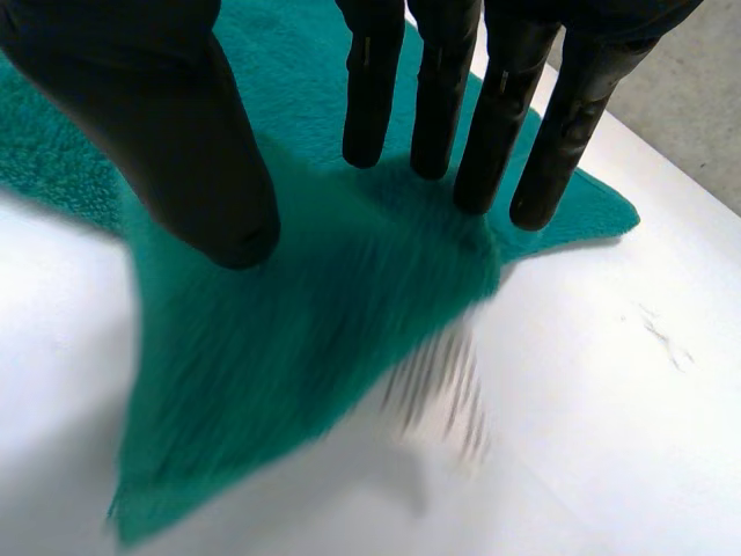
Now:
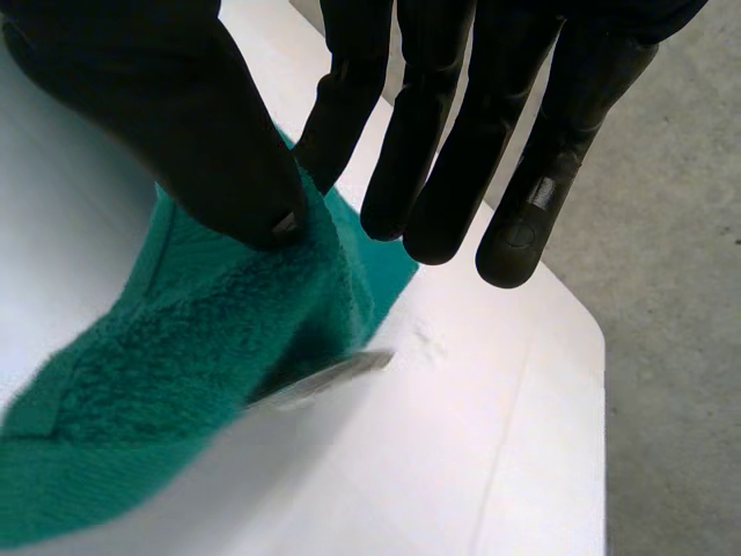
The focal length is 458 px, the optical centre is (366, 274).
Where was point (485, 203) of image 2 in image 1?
[675, 166]
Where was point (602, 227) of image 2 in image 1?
out of view
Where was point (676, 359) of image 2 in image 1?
out of view
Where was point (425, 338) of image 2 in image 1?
[664, 339]
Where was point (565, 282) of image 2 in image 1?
out of view
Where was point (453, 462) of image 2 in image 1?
out of view
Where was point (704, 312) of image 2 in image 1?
out of view
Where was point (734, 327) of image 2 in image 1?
out of view
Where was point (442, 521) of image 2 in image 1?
out of view
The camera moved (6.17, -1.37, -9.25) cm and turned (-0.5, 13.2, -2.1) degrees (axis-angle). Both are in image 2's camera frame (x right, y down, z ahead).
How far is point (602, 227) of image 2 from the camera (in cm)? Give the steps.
Match in image 1: out of view, so can't triangulate
Depth by eye ≈ 66.9 cm
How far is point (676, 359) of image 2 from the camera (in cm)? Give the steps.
Match in image 1: out of view, so can't triangulate
Depth by eye ≈ 69.4 cm
